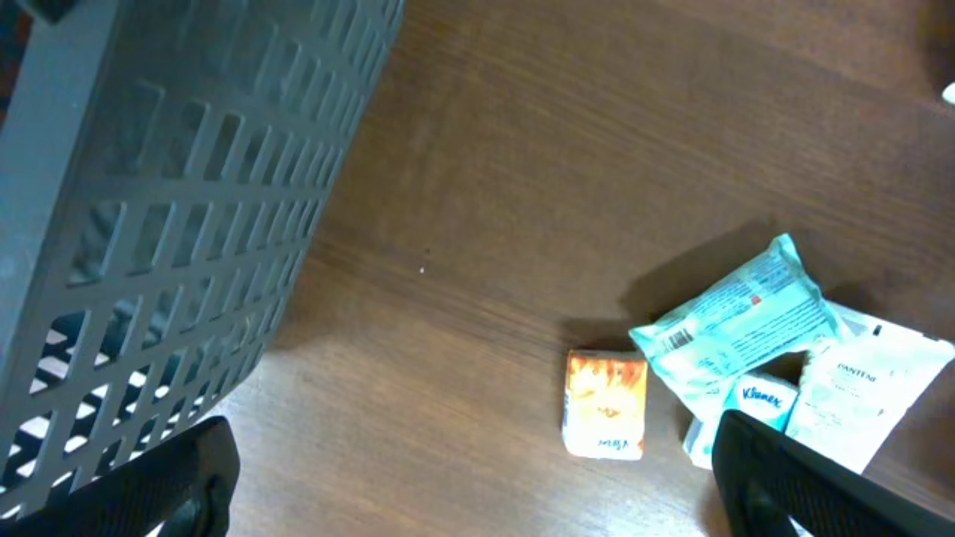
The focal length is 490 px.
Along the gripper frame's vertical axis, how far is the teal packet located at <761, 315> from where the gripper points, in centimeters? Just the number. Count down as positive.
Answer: 9.4
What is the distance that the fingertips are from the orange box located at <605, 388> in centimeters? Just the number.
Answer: 27.0
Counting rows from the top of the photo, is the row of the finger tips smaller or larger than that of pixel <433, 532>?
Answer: smaller
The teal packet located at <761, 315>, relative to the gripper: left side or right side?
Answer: right
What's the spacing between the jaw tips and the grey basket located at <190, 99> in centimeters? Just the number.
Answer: 14.3
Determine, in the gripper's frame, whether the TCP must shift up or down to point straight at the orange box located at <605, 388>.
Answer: down
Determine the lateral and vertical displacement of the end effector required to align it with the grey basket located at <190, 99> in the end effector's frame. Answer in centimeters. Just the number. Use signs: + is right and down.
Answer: -9.4, -5.3
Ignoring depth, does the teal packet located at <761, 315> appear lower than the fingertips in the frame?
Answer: no
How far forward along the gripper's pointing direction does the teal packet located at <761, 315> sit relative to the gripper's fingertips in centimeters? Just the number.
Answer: 20.2
